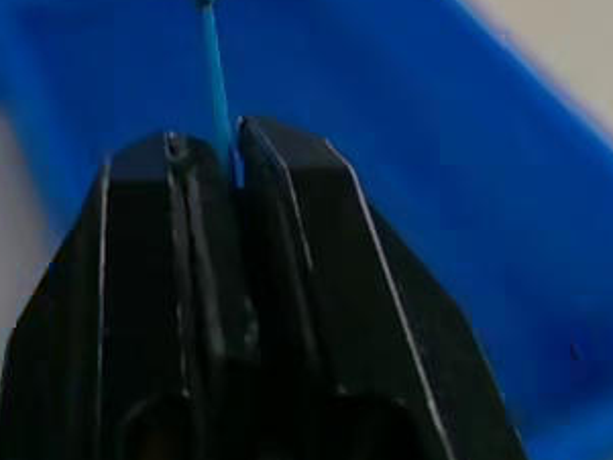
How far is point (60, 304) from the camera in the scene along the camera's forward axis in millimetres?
64

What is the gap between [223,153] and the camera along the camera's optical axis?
83 millimetres

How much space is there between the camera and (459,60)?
0.33m

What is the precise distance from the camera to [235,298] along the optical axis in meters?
0.07

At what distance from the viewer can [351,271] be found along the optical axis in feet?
0.22

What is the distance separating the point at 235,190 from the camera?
0.08 metres

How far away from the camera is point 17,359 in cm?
6.2

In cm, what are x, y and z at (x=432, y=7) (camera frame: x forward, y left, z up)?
(33.0, -5.1, 9.2)

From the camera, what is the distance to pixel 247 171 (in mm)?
79

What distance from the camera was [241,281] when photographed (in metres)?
0.07
